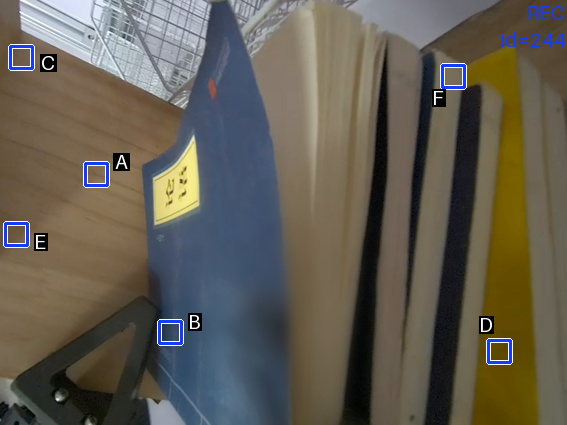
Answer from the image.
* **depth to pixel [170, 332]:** 17 cm
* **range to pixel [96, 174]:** 23 cm
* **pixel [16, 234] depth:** 20 cm
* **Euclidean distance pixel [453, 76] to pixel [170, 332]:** 15 cm
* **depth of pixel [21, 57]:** 21 cm
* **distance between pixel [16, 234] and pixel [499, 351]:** 25 cm
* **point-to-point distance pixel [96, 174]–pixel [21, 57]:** 8 cm
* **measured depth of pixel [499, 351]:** 10 cm
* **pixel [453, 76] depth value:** 12 cm
